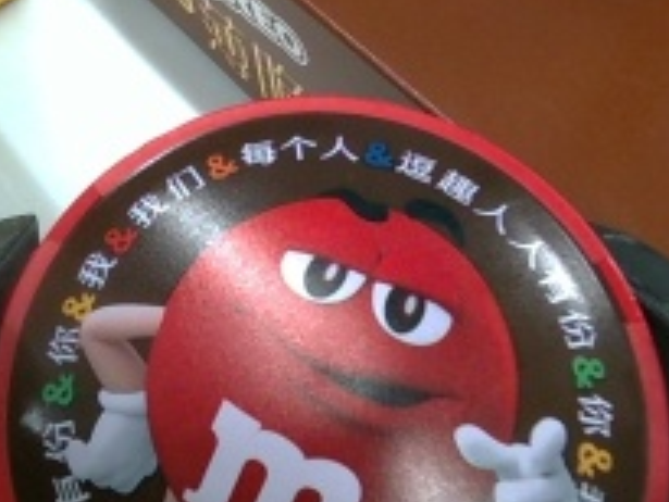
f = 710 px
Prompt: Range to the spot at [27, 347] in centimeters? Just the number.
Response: 6.6

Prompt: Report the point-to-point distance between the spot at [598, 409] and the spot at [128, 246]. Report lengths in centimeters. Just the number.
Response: 4.7

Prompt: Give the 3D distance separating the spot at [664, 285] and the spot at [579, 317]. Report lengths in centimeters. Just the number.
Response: 1.2

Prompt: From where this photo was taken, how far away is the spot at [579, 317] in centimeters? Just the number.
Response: 7.0

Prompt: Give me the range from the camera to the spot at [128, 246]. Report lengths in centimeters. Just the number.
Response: 7.0

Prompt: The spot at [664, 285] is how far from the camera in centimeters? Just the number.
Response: 7.6

